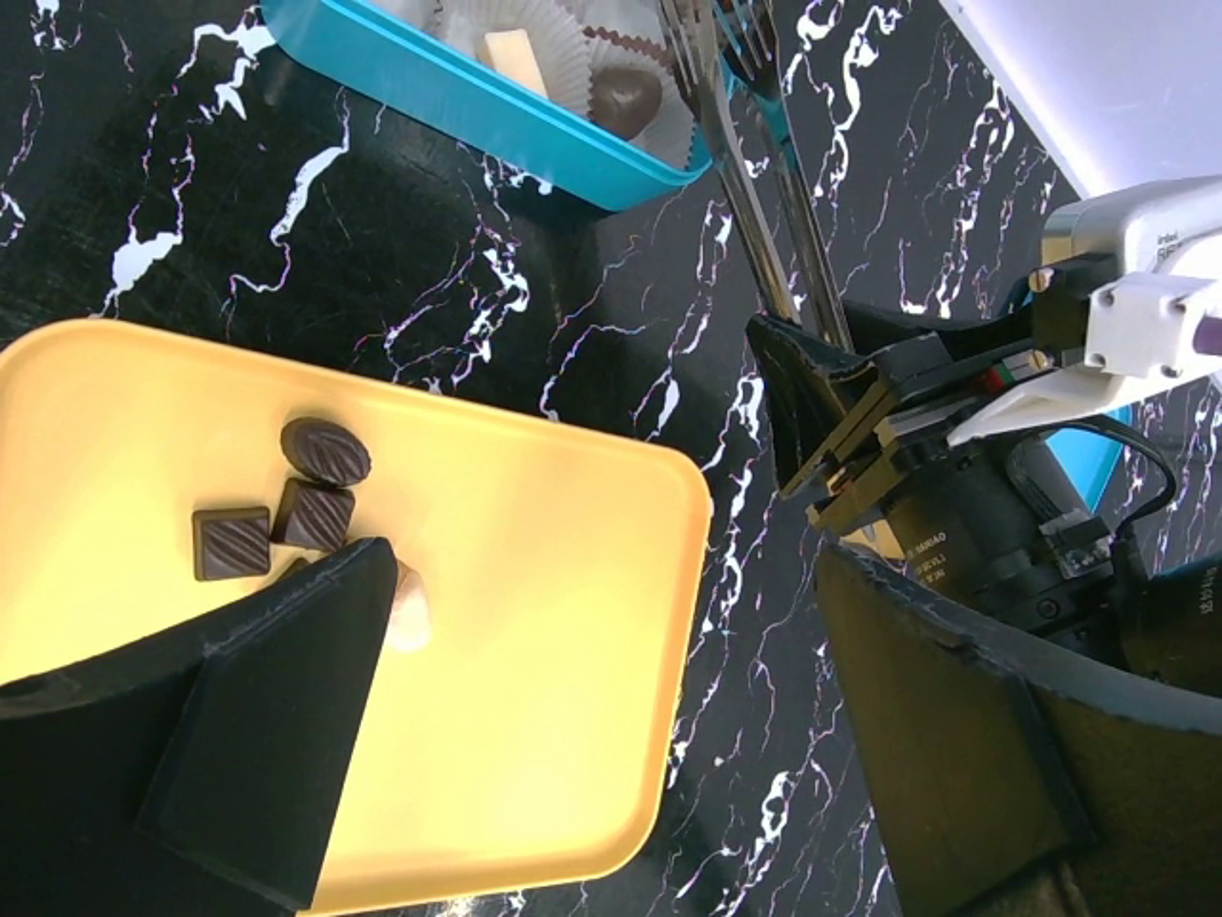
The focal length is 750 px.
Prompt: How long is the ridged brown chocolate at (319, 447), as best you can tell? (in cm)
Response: 3.5 cm

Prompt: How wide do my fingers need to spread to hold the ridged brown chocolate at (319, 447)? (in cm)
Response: 2.3 cm

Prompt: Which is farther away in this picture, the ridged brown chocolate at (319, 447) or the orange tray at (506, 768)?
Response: The orange tray

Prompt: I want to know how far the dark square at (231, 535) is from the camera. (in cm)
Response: 27.4 cm

